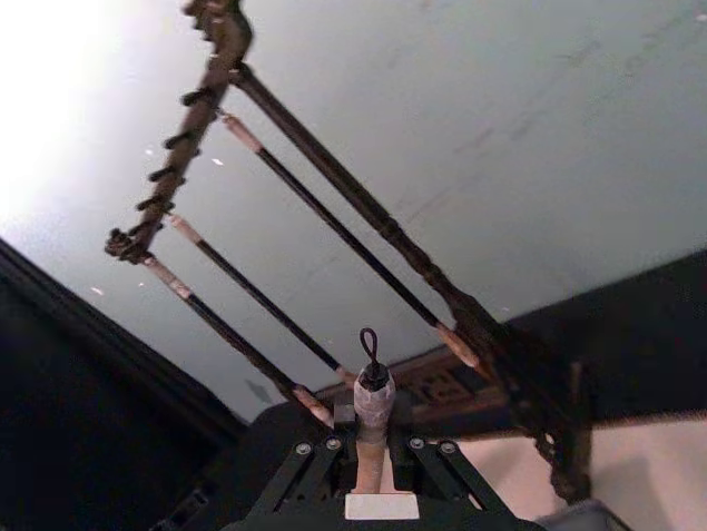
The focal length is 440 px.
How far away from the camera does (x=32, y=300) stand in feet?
3.246

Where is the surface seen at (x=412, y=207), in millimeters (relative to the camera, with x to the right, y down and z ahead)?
(61, -59, 452)

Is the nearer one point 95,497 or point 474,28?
point 474,28

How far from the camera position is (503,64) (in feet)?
1.078

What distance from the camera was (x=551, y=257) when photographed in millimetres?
419

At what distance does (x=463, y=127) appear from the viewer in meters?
0.373

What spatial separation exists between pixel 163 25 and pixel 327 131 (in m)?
0.200

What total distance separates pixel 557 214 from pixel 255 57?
1.032 ft

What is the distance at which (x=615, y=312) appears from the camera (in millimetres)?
373

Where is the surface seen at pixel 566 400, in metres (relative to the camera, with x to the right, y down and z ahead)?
(0.146, 0.093, 0.299)

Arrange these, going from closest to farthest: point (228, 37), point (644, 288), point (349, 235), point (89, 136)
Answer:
point (228, 37)
point (349, 235)
point (644, 288)
point (89, 136)

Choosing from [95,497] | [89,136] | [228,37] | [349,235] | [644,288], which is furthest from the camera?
[95,497]

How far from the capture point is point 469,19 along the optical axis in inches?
12.57

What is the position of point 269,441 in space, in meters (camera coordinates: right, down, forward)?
(-0.154, 0.325, 0.804)

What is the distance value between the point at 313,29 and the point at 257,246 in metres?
0.309

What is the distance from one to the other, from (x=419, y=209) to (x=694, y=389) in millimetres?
267

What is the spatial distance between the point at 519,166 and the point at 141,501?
1012 millimetres

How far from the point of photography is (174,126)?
52.5 cm

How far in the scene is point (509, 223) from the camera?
16.34 inches

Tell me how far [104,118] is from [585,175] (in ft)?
1.886

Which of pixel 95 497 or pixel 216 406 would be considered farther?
pixel 216 406

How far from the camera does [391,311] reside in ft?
1.889

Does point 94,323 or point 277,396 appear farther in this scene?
point 94,323
